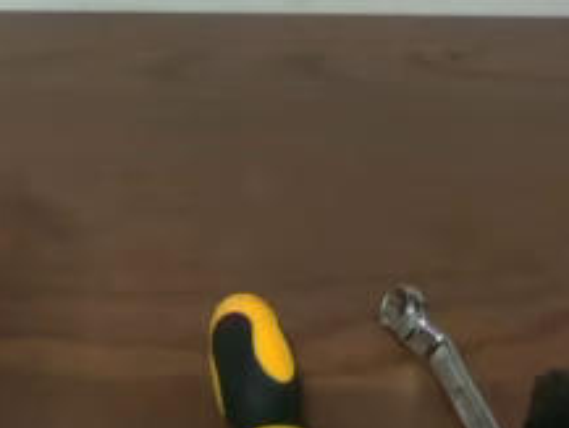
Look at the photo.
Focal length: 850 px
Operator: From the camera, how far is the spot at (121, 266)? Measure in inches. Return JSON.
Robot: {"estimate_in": 15}
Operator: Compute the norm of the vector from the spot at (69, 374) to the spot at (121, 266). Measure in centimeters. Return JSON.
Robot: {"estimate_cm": 7}
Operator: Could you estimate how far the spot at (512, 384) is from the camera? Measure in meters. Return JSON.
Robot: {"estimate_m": 0.35}
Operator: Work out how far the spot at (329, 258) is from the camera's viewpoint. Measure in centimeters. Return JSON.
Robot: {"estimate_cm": 39}
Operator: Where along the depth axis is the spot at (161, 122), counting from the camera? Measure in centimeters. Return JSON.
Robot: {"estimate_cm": 47}
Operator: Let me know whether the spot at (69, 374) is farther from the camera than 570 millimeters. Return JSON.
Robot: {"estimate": false}
